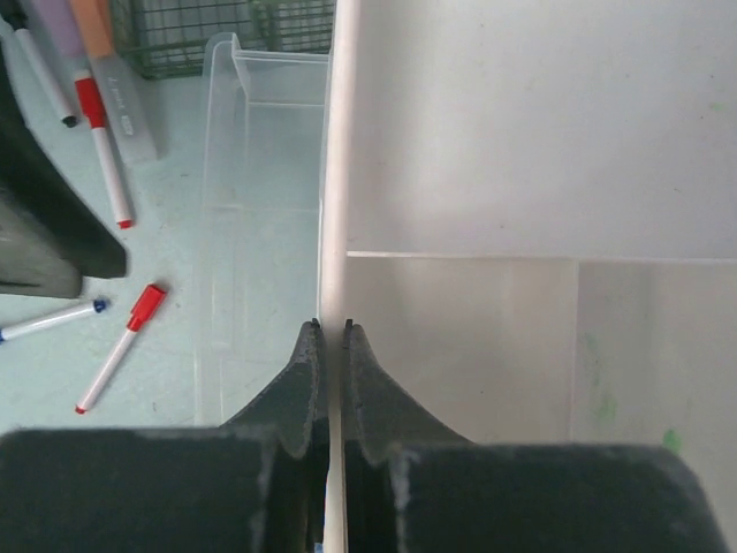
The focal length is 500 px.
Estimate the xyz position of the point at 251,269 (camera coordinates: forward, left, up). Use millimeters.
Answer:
(356, 85, 5)

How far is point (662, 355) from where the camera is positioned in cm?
20.6

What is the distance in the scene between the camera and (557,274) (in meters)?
0.20

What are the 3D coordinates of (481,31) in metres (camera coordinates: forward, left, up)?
(0.180, -0.041, 0.088)

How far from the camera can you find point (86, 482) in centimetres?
3.1

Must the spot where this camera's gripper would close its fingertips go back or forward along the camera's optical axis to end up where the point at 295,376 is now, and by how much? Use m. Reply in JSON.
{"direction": "back", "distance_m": 0.049}

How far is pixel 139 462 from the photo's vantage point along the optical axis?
0.03m

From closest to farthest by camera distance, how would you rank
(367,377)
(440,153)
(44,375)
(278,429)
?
(278,429) → (367,377) → (440,153) → (44,375)

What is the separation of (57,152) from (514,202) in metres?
0.32

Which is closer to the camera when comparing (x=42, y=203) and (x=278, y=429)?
(x=278, y=429)

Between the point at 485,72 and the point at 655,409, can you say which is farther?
the point at 655,409

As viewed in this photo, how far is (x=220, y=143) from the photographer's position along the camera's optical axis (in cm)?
35.0

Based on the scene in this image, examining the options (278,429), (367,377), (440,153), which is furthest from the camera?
(440,153)

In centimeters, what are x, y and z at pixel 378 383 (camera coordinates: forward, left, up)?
(9.8, -0.2, -2.1)

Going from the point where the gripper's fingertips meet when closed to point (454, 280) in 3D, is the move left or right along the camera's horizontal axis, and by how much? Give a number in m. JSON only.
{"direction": "right", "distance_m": 0.042}

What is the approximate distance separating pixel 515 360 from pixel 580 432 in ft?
0.14

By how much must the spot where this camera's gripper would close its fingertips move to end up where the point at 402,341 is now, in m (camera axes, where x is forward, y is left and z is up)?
(0.039, -0.022, -0.008)

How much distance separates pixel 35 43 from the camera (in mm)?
330

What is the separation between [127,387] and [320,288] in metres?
0.28

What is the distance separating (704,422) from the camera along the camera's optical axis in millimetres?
208

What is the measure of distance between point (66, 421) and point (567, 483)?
40.0 cm

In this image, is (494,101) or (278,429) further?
(494,101)

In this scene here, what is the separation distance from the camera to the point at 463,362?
193 mm

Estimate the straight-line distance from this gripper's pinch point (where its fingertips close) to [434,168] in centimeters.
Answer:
7.3

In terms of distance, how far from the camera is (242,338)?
35.7 cm

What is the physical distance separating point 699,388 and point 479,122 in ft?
0.46

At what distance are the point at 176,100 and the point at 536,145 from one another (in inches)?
10.48
